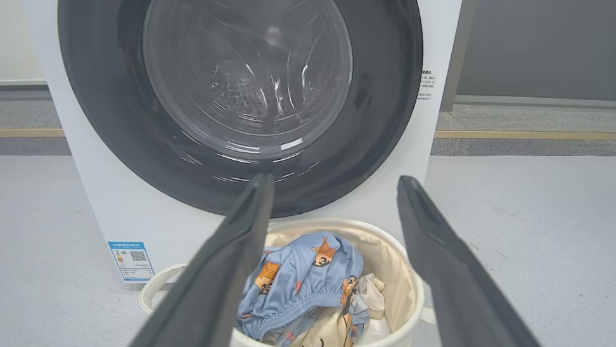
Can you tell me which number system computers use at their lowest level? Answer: Binary, or base two
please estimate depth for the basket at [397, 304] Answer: 491 mm
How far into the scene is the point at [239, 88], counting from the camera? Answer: 516 mm
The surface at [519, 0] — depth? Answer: 1277 mm
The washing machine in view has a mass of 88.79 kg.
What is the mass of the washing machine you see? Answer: The washing machine has a mass of 88.79 kg.
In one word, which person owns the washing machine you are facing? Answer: Unknown
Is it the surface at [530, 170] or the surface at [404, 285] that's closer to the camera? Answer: the surface at [404, 285]
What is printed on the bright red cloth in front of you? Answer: The printed cloth is light blue rather than bright red, and it has cartoon animals on it.
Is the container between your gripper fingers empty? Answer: No, there is fabric in it.
